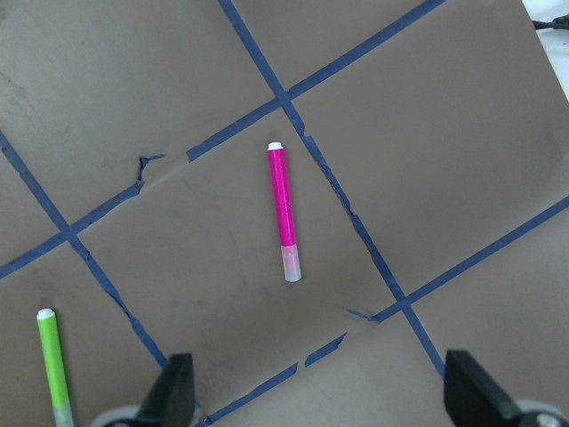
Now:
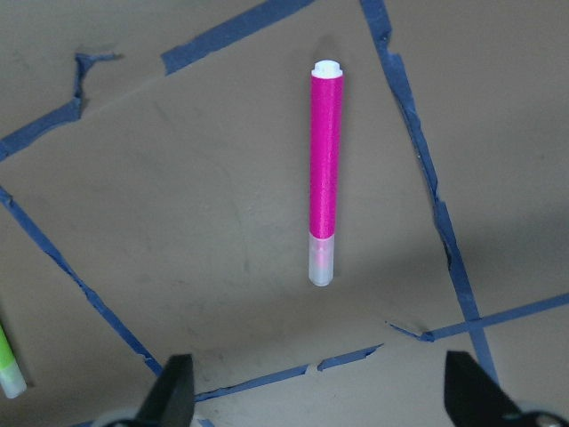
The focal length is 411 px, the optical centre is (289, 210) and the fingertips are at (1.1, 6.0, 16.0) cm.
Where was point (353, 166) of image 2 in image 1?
[299, 200]
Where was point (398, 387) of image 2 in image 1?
[368, 372]
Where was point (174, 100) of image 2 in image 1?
[193, 175]
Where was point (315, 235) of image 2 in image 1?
[284, 244]
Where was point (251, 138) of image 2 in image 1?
[238, 192]
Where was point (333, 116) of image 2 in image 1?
[282, 169]
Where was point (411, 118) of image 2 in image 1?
[325, 168]
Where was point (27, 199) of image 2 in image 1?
[99, 252]
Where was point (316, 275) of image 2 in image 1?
[289, 275]
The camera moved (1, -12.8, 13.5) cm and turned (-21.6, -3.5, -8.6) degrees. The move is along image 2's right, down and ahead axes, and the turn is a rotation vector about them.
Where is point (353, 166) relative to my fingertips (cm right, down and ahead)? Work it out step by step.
In image 1: (299, 200)
Lens distortion: small
With the camera's turn undone = (299, 200) rotated by (21.6, 3.5, 8.6) degrees = (340, 40)
Disparity in y = 40 - 166 = -126 px
Pixels from centre = 40 - 210 = -170 px
Depth = (focal length * move down - pixels from centre * move ahead) / disparity = (411 * (-12.8) - (-170) * 13.5) / (-126) = (-5260.8 - (-2295)) / (-126) = -2965.8 / (-126) = 23.5 cm
Right of the camera = (x - centre x) * depth / focal length = (353 - 289) * 23.5 / 411 = 3.7 cm
Down from the camera = (y - centre y) * depth / focal length = (166 - 210) * 23.5 / 411 = -2.5 cm
From the fingertips = (right, down, depth) - fingertips = (3.7, -2.5, 23.5) - (1.1, 6.0, 16.0) = (2.6, -8.5, 7.5) cm
Between the fingers? no
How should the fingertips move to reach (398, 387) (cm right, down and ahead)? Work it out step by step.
In image 1: (368, 372)
Lens distortion: small
With the camera's turn undone = (368, 372) rotated by (21.6, 3.5, 8.6) degrees = (375, 222)
Disparity in y = 222 - 387 = -165 px
Pixels from centre = 222 - 210 = 12 px
Depth = (focal length * move down - pixels from centre * move ahead) / disparity = (411 * (-12.8) - 12 * 13.5) / (-165) = (-5260.8 - 162) / (-165) = -5422.8 / (-165) = 32.9 cm
Right of the camera = (x - centre x) * depth / focal length = (398 - 289) * 32.9 / 411 = 8.7 cm
Down from the camera = (y - centre y) * depth / focal length = (387 - 210) * 32.9 / 411 = 14.2 cm
From the fingertips = (right, down, depth) - fingertips = (8.7, 14.2, 32.9) - (1.1, 6.0, 16.0) = (7.6, 8.2, 16.9) cm
Between the fingers? no
